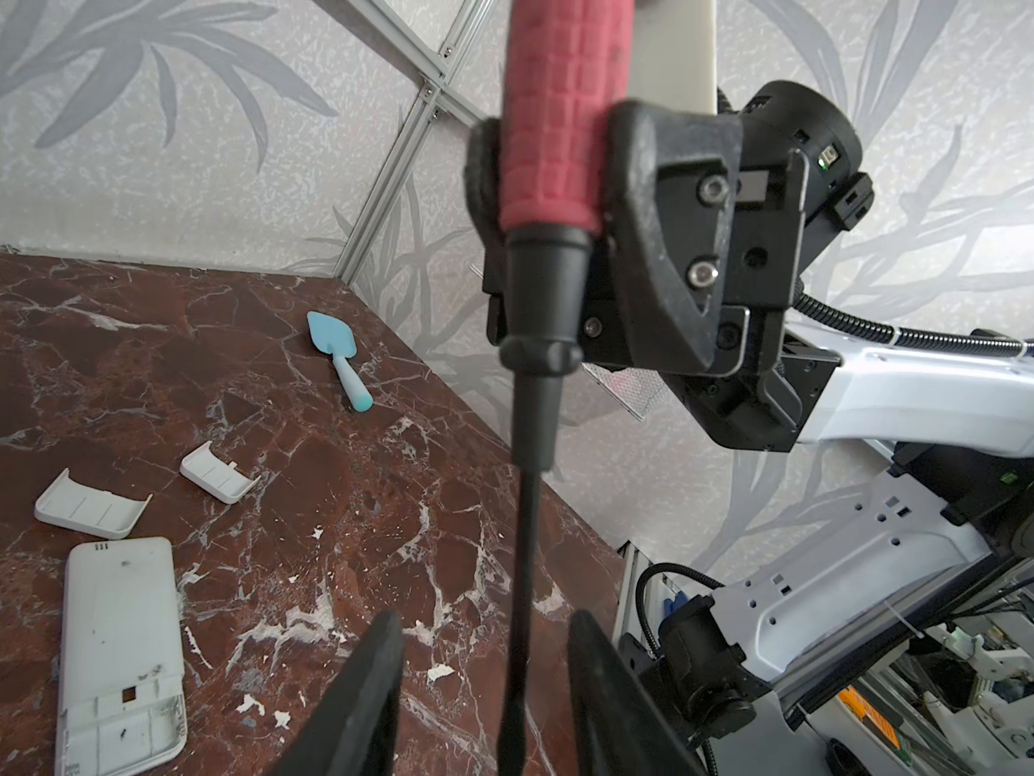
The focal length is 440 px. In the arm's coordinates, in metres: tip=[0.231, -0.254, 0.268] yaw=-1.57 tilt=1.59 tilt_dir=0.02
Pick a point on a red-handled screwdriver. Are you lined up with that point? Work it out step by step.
Red-handled screwdriver: pixel (568, 50)
Going straight down, the gripper lands at: (482, 638)
Gap right in the picture ≈ -0.045 m (as if seen from straight overhead; perspective puts the point's pixel right of the landing spot)
Gap up in the picture ≈ 0.022 m
Picture right, in the arm's axes = (cos(yaw), sin(yaw)) = (cos(-1.57), sin(-1.57)) = (0.001, -1.000)
Picture up, in the arm's axes = (-sin(yaw), cos(yaw)) = (1.000, 0.001)
Move = gap right × picture right + gap up × picture up = -0.045 × (0.001, -1.000) + 0.022 × (1.000, 0.001) = (0.022, 0.045) m
Goal = tip + move = (0.231, -0.254) + (0.022, 0.045) = (0.253, -0.209) m
Distance to move = √(0.022² + 0.045²) = 0.050 m
Lined up (within 0.02 m)? 0.050 ≥ 0.02, so no
